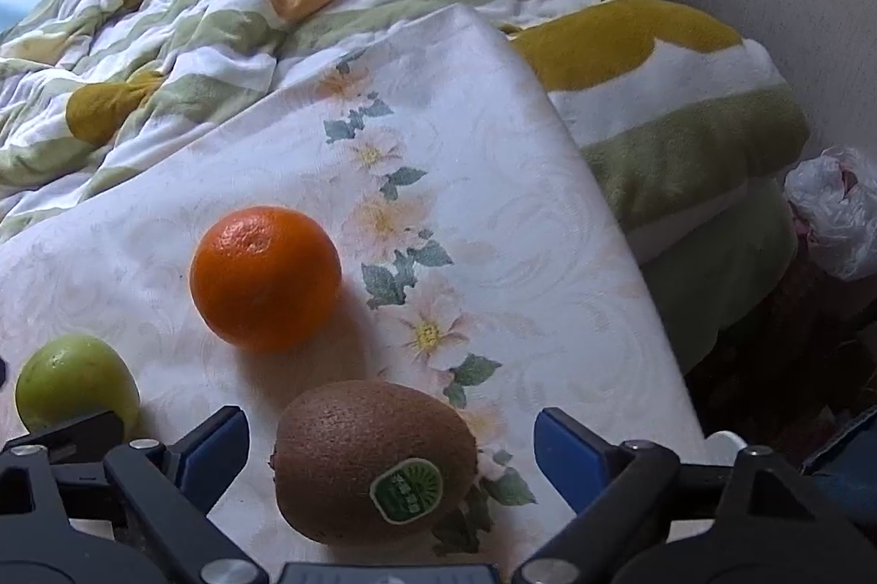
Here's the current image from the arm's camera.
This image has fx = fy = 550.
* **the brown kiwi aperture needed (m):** 0.061
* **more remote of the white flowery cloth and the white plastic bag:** white plastic bag
